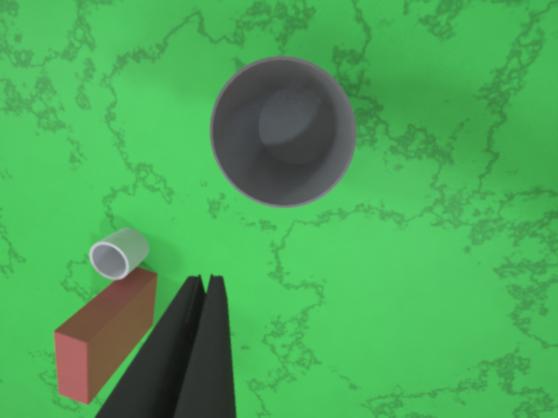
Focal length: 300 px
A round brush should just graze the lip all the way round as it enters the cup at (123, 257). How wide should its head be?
0.04 m
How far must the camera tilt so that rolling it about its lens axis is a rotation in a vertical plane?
67 degrees
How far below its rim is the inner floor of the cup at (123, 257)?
0.03 m
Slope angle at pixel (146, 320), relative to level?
90 degrees
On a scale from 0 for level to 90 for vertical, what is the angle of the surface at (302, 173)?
78 degrees
